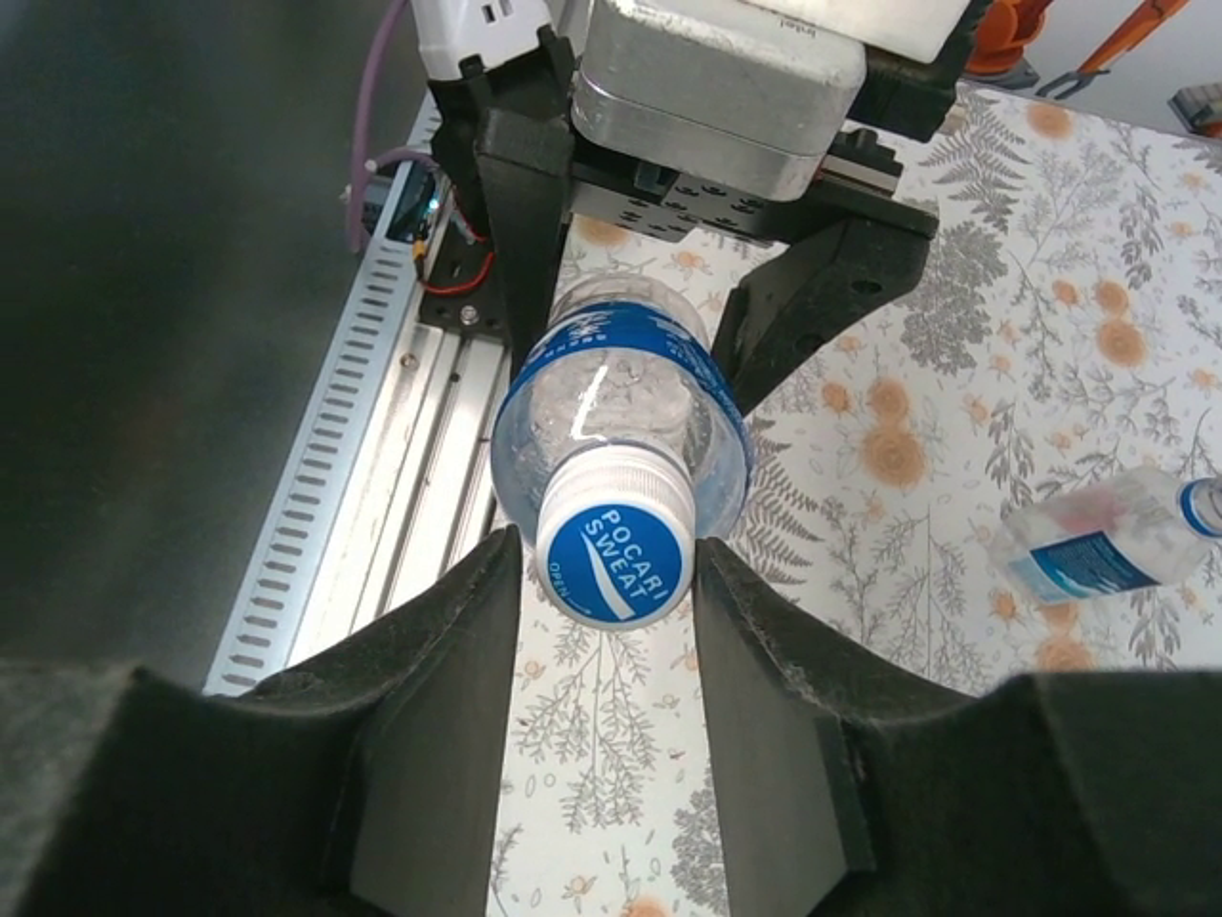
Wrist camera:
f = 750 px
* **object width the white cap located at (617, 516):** 28 mm
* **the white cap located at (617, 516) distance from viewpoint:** 133 mm
